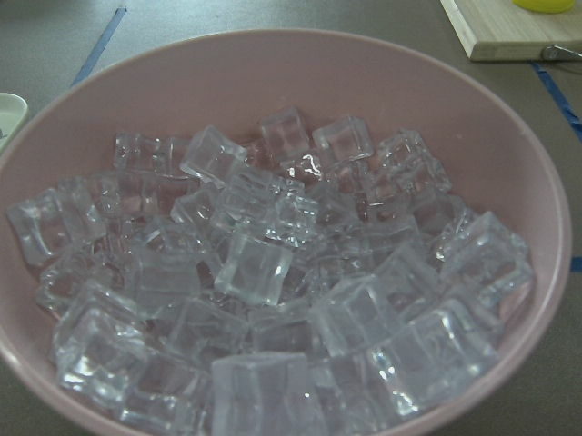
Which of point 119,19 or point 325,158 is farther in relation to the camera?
point 119,19

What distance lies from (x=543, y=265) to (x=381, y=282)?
0.180ft

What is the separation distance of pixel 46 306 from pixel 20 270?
1.5 cm

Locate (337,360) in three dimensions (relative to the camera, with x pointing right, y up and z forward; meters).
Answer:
(0.013, -0.039, 0.118)

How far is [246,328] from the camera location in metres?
0.145

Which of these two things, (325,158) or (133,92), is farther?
(325,158)

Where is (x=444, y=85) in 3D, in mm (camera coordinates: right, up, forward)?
(72, 64, 199)

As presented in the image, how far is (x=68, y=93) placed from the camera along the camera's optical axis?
182 mm

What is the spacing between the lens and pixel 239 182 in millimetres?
206

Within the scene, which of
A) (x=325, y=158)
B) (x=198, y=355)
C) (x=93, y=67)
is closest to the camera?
(x=198, y=355)

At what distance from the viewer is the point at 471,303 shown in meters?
0.123

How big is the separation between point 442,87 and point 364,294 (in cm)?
12.1

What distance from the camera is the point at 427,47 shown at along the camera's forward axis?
0.392 meters

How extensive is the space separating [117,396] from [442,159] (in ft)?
0.570

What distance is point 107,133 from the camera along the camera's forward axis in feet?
0.653

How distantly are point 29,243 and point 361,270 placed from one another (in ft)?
0.417

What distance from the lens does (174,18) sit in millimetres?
438

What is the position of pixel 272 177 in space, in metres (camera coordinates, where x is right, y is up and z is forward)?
(-0.010, 0.022, 0.214)

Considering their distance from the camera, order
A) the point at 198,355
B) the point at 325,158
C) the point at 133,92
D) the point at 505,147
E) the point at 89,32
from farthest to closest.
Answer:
1. the point at 89,32
2. the point at 325,158
3. the point at 133,92
4. the point at 505,147
5. the point at 198,355

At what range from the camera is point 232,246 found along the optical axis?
0.171 meters

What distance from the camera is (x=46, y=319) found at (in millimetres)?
141

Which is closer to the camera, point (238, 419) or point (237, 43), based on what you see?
point (238, 419)

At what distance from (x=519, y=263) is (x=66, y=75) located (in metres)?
0.386
